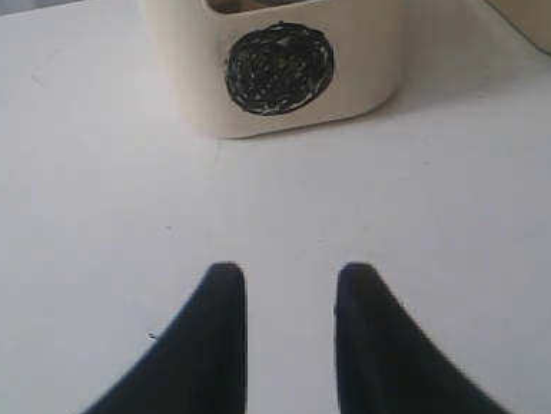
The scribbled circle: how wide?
about 72 millimeters
